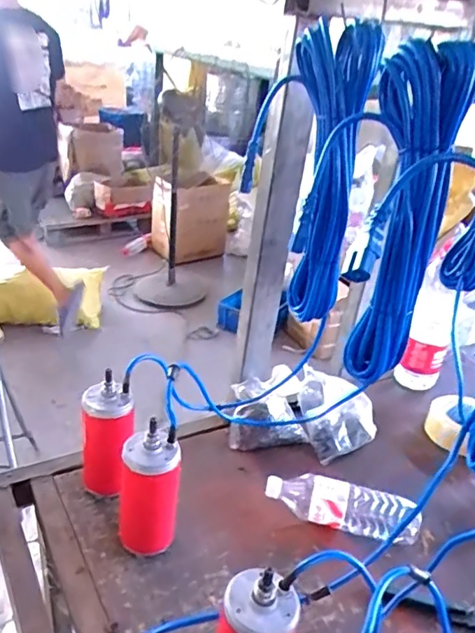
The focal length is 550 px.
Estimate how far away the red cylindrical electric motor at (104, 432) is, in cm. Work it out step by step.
Edge pixels: (108, 368), (108, 496)
Real size ≈ 19.7 cm
Size in the image = 496 - 368 = 128 px
Depth = focal length * real size / size in the image = 550 * 19.7 / 128 = 84.6 cm
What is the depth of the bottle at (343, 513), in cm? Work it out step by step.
Edge pixels: (266, 486), (421, 527)
Real size ≈ 24.7 cm
Size in the image = sqrt((421 - 266)^2 + (527 - 486)^2) = 160 px
Depth = focal length * real size / size in the image = 550 * 24.7 / 160 = 84.9 cm
